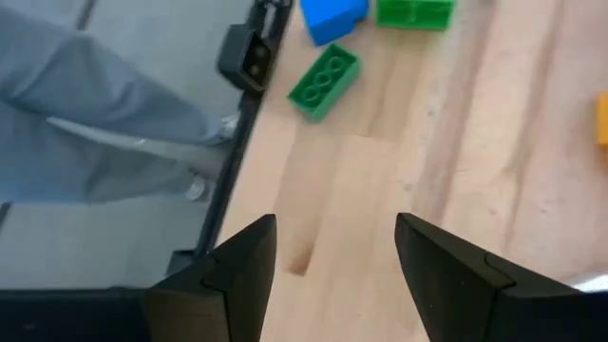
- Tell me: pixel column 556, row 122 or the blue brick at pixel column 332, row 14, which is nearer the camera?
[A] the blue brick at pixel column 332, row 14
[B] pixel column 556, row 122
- B
